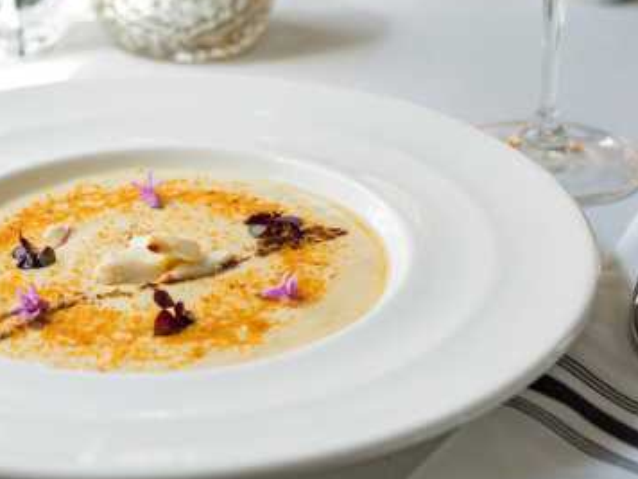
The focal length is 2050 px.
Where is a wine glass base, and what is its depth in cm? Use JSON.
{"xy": [581, 160], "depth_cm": 84.3}
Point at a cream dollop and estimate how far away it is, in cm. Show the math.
Pixel: (160, 261)
Endpoints: (97, 266), (233, 257)
Apparent span = √((233 - 97)² + (266 - 257)²) = 136 px
Real span ≈ 4.5 cm
Depth = focal length · real span / apparent span = 2050 · 4.5 / 136 = 67.8 cm
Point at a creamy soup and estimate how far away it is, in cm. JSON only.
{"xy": [156, 273], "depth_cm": 68.0}
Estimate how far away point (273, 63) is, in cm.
95.5
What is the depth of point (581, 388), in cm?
63.8
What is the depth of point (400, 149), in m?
0.75
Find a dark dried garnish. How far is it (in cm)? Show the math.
Pixel: (285, 232)
Endpoints: (250, 230), (344, 234)
Apparent span = √((344 - 250)² + (234 - 230)²) = 94 px
Real span ≈ 3.3 cm
Depth = focal length · real span / apparent span = 2050 · 3.3 / 94 = 72.0 cm
